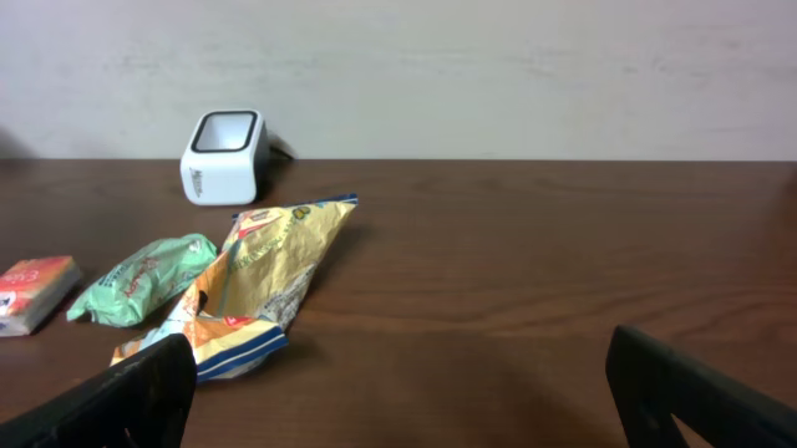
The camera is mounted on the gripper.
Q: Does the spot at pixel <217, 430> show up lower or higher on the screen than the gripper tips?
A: In the photo, the spot at pixel <217, 430> appears lower than the gripper tips.
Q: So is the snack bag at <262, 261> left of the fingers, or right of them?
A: Relative to my fingers, the snack bag at <262, 261> is on my left.
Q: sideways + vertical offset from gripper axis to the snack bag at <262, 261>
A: In the tool frame, pointing the fingers straight at the snack bag at <262, 261> calls for a shift of 0.111 meters to the left and 0.097 meters down.
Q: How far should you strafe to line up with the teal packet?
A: The off-center distance of the teal packet from the gripper centerline is 0.202 meters to the left.
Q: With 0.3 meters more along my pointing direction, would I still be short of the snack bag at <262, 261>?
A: no
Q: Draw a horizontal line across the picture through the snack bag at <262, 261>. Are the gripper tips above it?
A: No.
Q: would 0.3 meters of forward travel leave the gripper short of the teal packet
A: no
